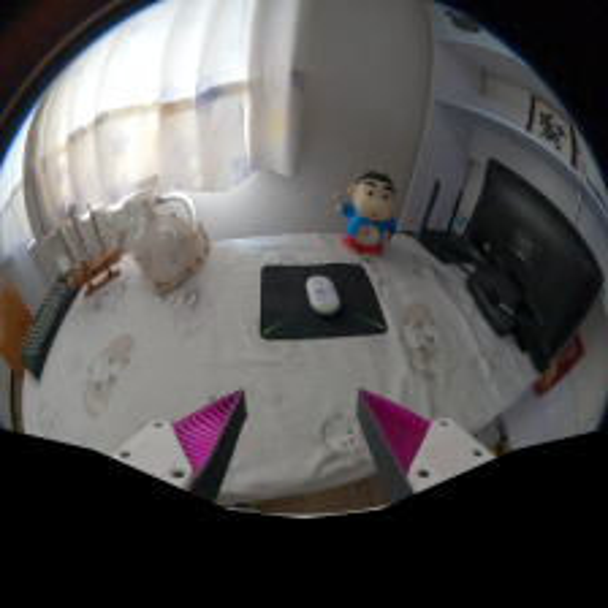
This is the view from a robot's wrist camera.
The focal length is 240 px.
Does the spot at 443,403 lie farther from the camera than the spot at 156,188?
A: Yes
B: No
B: No

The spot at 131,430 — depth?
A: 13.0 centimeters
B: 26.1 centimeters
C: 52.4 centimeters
B: 26.1 centimeters

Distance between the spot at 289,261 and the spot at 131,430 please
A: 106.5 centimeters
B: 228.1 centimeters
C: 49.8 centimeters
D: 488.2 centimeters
C: 49.8 centimeters

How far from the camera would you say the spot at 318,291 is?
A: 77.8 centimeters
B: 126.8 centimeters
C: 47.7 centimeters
C: 47.7 centimeters

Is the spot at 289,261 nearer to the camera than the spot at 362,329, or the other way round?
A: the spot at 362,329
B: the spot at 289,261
A: the spot at 362,329

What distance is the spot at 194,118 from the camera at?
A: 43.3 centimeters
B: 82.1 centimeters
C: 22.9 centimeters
A: 43.3 centimeters

